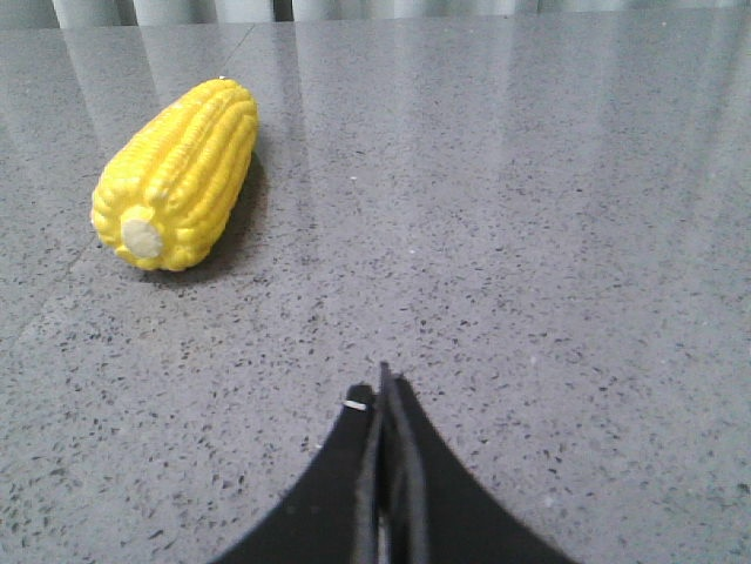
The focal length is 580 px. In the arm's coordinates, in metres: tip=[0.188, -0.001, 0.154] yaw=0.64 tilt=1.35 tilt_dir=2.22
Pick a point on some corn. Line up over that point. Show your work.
Corn: at (166, 194)
Where the gripper would land: (401, 561)
Gap right in the image ≈ -0.081 m
Gap up in the image ≈ 0.118 m
Image right, in the arm's axes = (cos(yaw), sin(yaw)) = (cos(0.64), sin(0.64)) = (0.802, 0.597)
Image up, in the arm's axes = (-sin(yaw), cos(yaw)) = (-0.597, 0.802)
Move = gap right · image right + gap up · image up = -0.081 · (0.802, 0.597) + 0.118 · (-0.597, 0.802) = (-0.135, 0.046) m
New position = tip + move = (0.188, -0.001) + (-0.135, 0.046) = (0.053, 0.045) m
Length of the move = √((-0.135)² + 0.046²) = 0.143 m
Already lined up (within 0.02 m)? 0.143 ≥ 0.02, so no
